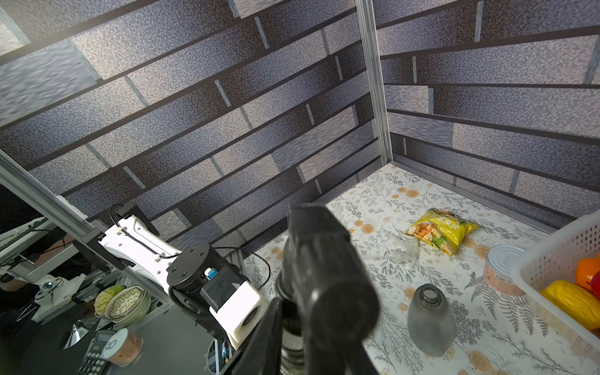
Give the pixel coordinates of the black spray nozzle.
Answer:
(324, 266)

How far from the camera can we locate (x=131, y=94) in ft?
1.721

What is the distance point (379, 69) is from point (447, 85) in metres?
0.247

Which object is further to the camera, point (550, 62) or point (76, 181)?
point (76, 181)

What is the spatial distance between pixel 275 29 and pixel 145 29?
31.7 cm

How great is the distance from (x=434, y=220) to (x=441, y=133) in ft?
0.905

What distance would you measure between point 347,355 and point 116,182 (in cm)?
74.7

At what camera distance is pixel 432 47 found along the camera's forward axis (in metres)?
0.560

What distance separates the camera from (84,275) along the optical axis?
3.392 ft

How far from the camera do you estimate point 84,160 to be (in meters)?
0.539

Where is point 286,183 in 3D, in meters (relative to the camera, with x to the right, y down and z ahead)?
(-0.063, -0.021, 0.799)

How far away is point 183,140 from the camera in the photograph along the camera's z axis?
0.608 meters

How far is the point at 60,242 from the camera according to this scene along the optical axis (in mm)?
677

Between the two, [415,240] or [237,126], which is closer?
[415,240]

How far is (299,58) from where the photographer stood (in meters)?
0.651

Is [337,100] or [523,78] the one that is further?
[337,100]

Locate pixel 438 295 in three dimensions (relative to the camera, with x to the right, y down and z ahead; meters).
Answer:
(0.222, 0.162, 0.343)

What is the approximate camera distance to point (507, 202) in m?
0.587
